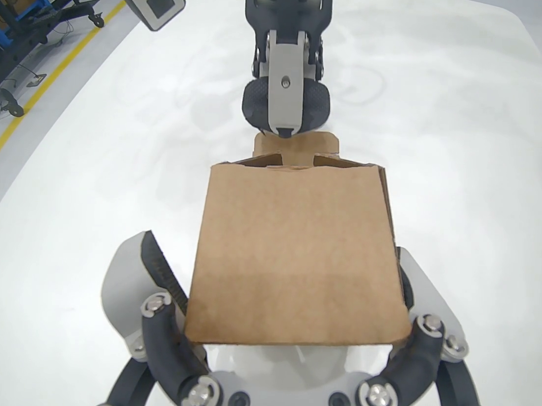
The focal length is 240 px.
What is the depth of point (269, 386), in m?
0.144
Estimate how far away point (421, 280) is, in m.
0.098
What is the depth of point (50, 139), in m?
0.236
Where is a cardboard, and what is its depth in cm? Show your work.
Position in the image: (296, 260)
Edge pixels: (197, 248), (395, 249)
Apparent size = √((395 − 197)² + (249 − 248)²) = 198 px
Real size ≈ 8.0 cm
Distance = focal length × real size ÷ apparent size = 240 × 8.0 ÷ 198 = 9.7 cm
